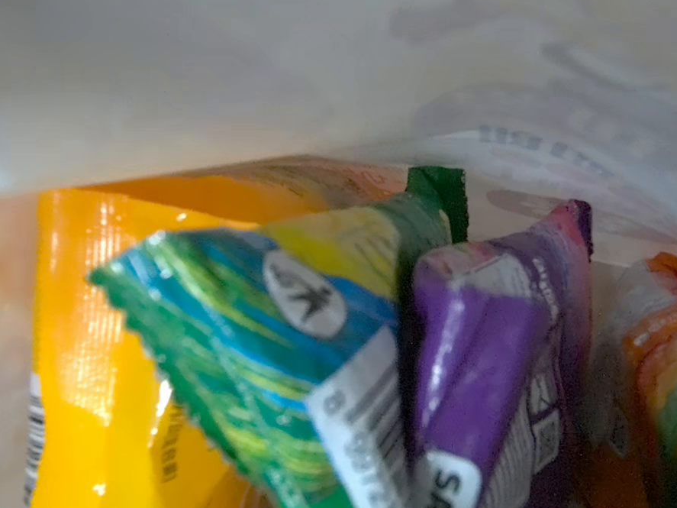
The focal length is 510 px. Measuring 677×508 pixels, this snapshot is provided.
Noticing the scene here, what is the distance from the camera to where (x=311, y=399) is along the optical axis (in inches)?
2.19

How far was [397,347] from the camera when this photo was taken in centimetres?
6.8

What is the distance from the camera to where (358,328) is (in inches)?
2.55

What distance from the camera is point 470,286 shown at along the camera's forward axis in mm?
70

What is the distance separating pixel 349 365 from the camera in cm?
6.1

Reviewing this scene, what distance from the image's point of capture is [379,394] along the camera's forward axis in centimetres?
6.2

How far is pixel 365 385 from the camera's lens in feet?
0.200

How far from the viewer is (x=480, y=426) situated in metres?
0.065
